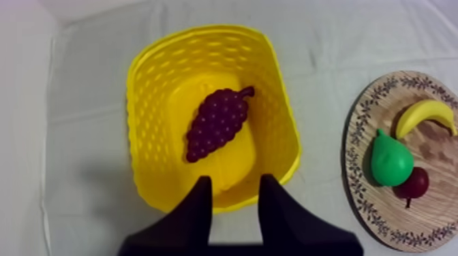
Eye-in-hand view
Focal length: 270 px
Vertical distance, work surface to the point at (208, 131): 4cm
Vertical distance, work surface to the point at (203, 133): 4cm
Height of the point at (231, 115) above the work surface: 5cm
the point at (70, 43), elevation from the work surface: 0cm
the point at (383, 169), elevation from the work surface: 5cm
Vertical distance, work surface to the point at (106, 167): 0cm
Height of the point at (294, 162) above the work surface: 11cm
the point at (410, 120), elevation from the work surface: 4cm
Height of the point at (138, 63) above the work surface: 10cm
